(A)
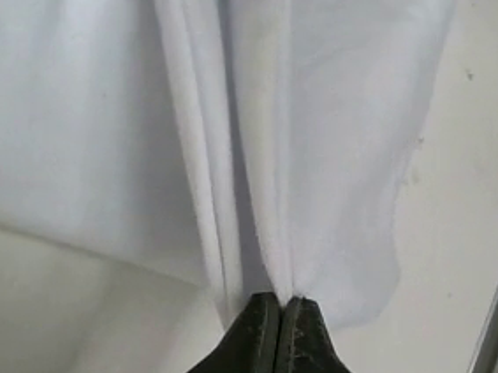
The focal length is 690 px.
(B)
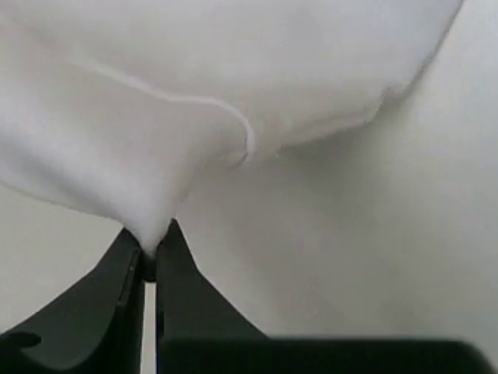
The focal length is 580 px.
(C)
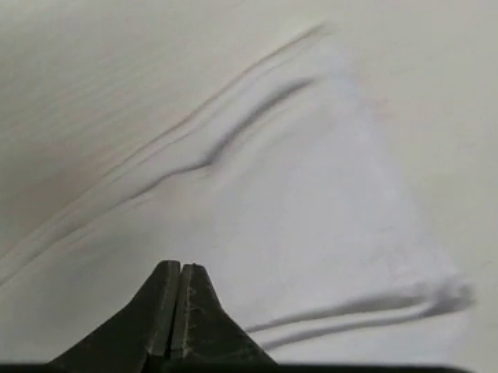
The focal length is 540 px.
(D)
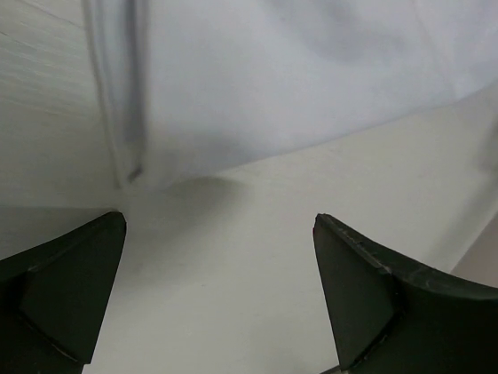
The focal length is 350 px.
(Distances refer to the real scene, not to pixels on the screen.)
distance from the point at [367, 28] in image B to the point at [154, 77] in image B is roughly 4.6 inches
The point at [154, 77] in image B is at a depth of 12.6 inches.
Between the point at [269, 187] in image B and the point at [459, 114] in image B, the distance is 3.9 inches.
